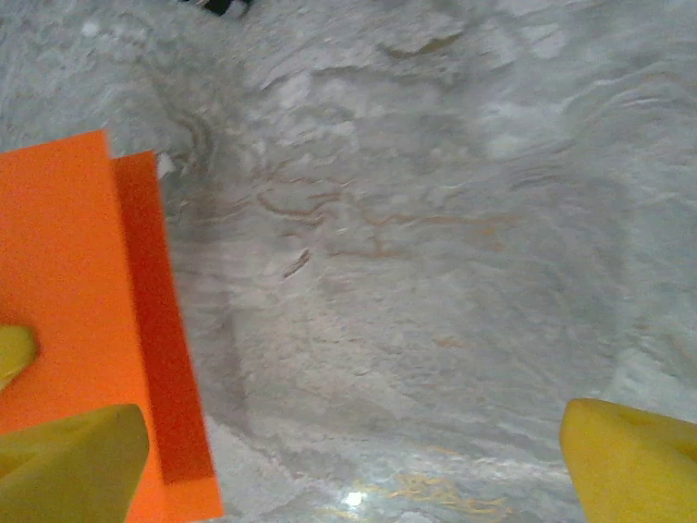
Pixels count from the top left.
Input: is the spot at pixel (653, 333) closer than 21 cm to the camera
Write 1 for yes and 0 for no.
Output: 1
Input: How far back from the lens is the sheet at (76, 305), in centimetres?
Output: approximately 18.3 cm
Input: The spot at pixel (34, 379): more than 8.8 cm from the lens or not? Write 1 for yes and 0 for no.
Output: 1
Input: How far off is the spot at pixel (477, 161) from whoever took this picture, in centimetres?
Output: approximately 16.7 cm
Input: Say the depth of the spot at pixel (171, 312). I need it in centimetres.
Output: approximately 20.0 cm
